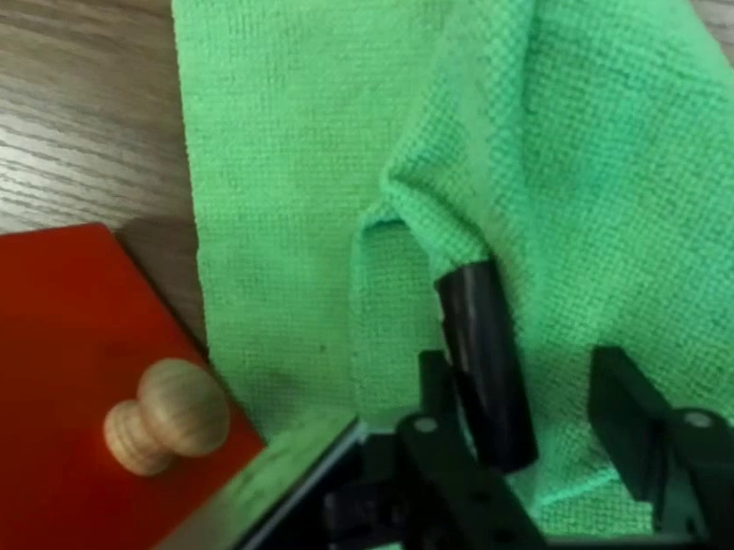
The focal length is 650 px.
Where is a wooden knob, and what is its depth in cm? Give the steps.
Pixel: (183, 411)
Opposite edges: (138, 383), (196, 457)
Span in pixels = sqrt((196 - 138)**2 + (457 - 383)**2) = 94 px
Real span ~ 2.1 cm
Depth = focal length * real span / span in pixels = 650 * 2.1 / 94 = 14.5 cm
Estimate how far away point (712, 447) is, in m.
0.115
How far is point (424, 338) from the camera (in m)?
0.175
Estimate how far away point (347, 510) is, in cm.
11.5
